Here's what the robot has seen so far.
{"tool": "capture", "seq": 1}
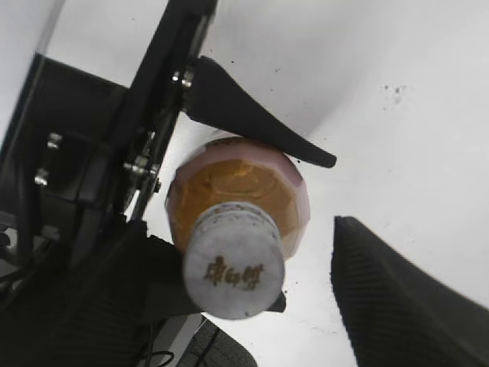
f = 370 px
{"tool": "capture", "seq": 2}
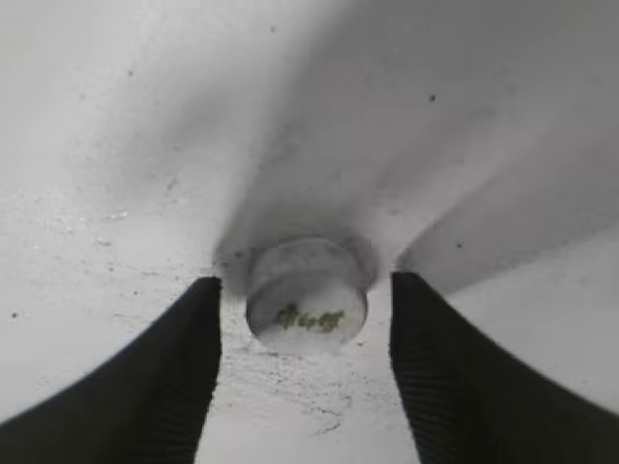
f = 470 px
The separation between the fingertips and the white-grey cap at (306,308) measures 2 cm.
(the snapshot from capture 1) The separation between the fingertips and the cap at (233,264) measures 2 cm.
